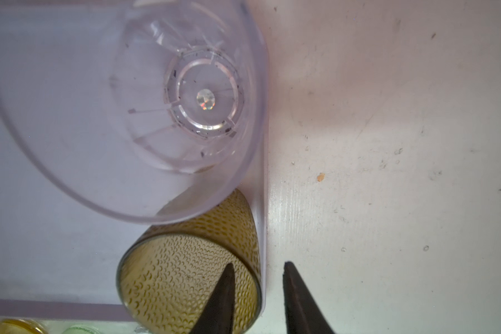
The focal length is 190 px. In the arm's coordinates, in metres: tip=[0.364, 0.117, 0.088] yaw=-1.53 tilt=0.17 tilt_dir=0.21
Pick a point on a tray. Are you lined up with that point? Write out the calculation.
Tray: at (44, 231)
Going straight down, the gripper lands at: (260, 273)
Gap right in the picture ≈ -0.214 m
Gap up in the picture ≈ -0.035 m (measured in the arm's xy plane; from this camera angle, the point appears above the landing spot)
Picture right, in the arm's axes = (cos(yaw), sin(yaw)) = (cos(-1.53), sin(-1.53)) = (0.041, -0.999)
Picture up, in the arm's axes = (-sin(yaw), cos(yaw)) = (0.999, 0.041)
Move = gap right × picture right + gap up × picture up = -0.214 × (0.041, -0.999) + (-0.035) × (0.999, 0.041) = (-0.044, 0.212) m
Target = tip + move = (0.364, 0.117) + (-0.044, 0.212) = (0.320, 0.329) m
Length of the move = √((-0.044)² + 0.212²) = 0.217 m
Lined up (within 0.02 m)? 0.217 ≥ 0.02, so no
